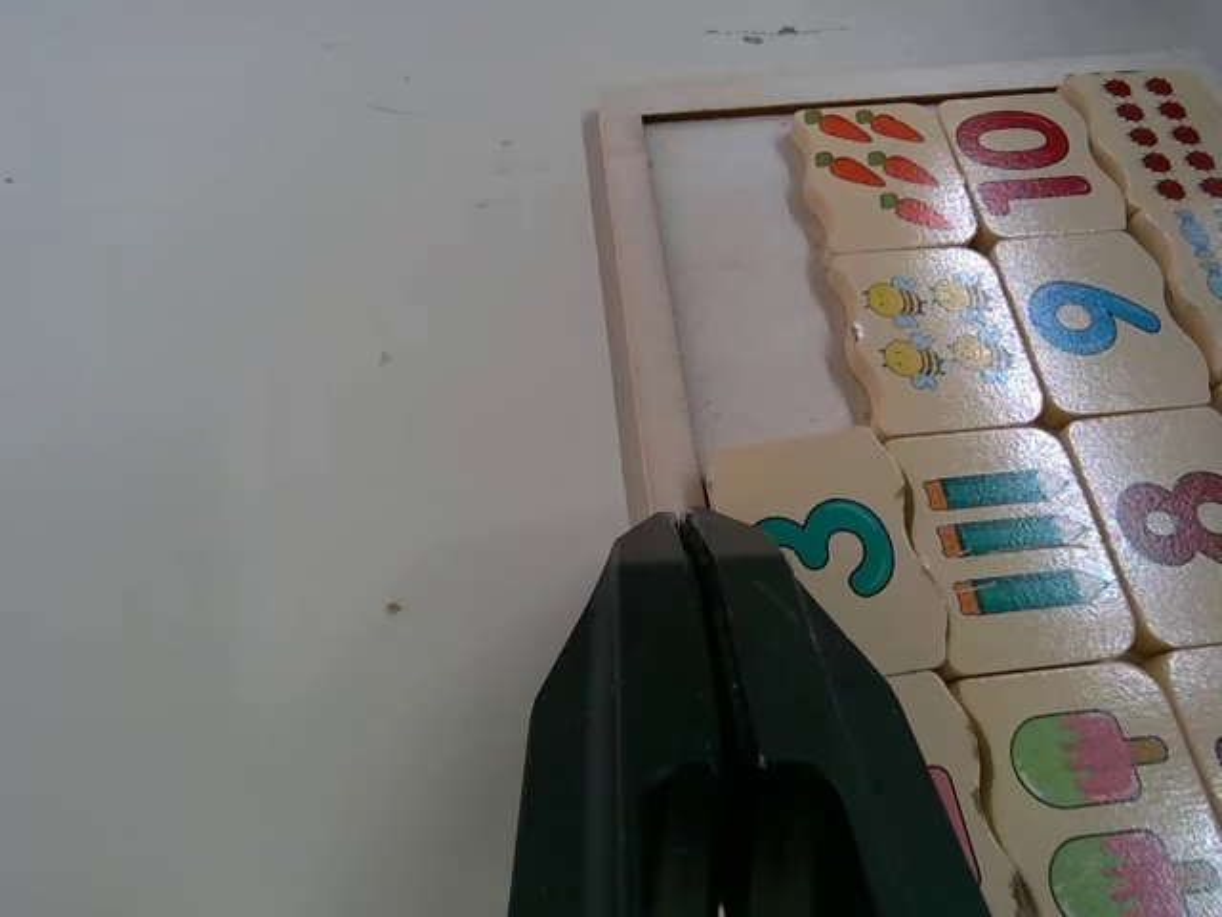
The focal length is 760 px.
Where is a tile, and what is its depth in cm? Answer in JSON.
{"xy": [825, 495], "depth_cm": 11.1}
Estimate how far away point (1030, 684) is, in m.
0.10
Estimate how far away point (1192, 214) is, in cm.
13.5
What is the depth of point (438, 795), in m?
0.10
